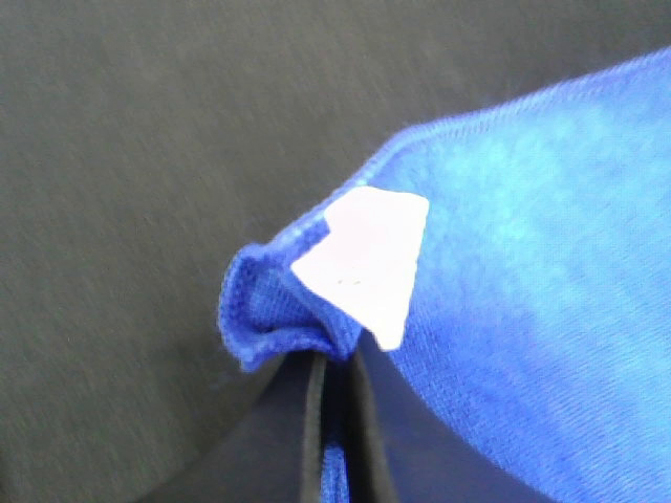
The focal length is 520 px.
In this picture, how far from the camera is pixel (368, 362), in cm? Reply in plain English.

The distance from the camera to pixel (368, 362) is 9.8 cm.

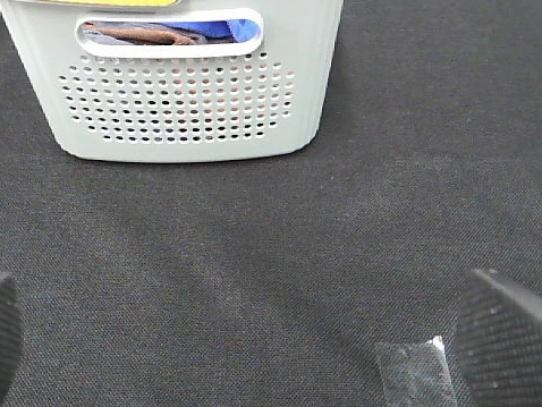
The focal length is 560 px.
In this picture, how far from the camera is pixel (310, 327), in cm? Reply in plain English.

The distance from the camera to pixel (310, 327) is 39.4 cm.

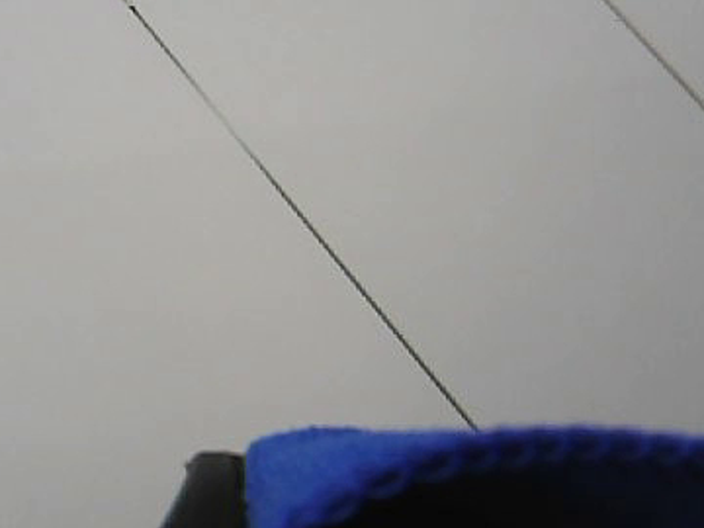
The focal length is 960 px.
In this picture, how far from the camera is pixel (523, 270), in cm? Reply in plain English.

The distance from the camera to pixel (523, 270) is 59.6 cm.

